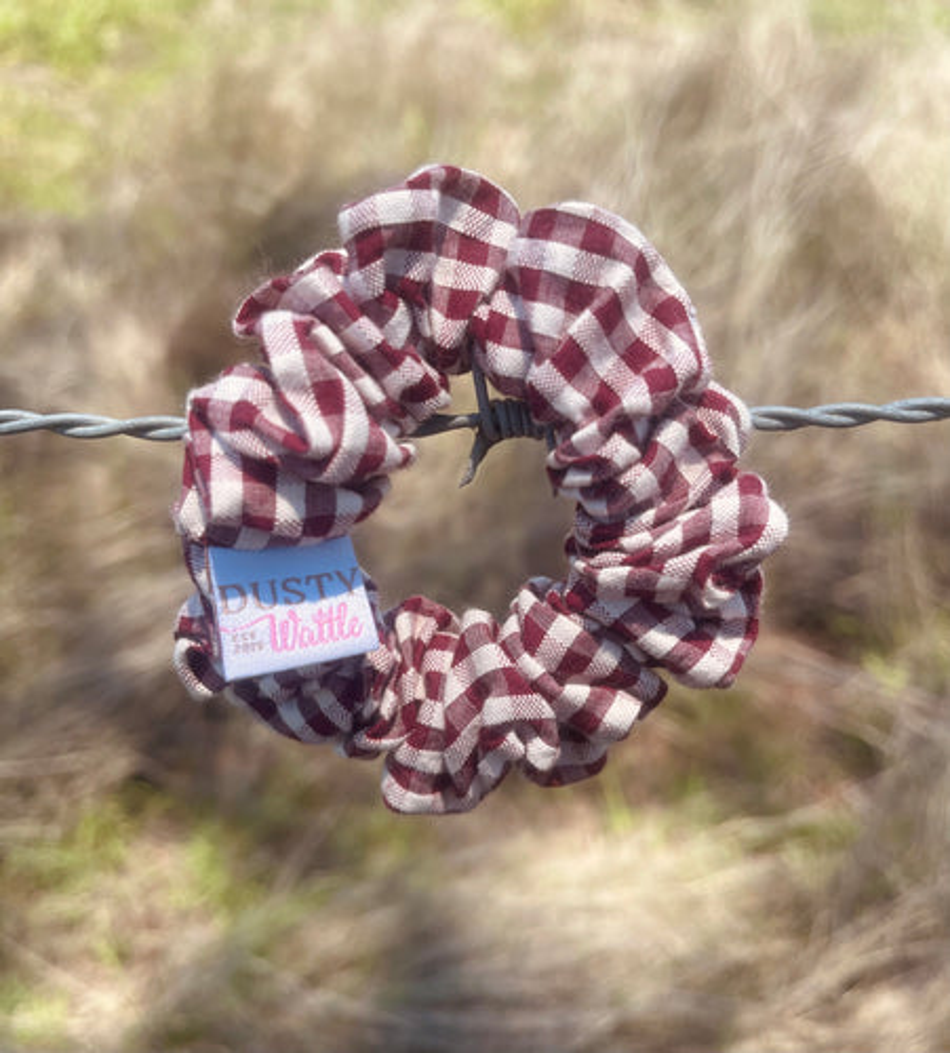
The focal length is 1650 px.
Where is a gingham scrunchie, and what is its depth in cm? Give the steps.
Position in the image: (605, 458)
Edges: (409, 180), (567, 780)
Size in the image = √((567 - 409)² + (780 - 180)²) = 620 px
True size ≈ 11.0 cm
Distance from the camera = focal length · true size / size in the image = 1650 · 11.0 / 620 = 29.3 cm
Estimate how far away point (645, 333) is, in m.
0.288
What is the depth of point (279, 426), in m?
0.277
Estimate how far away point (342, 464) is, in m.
0.279
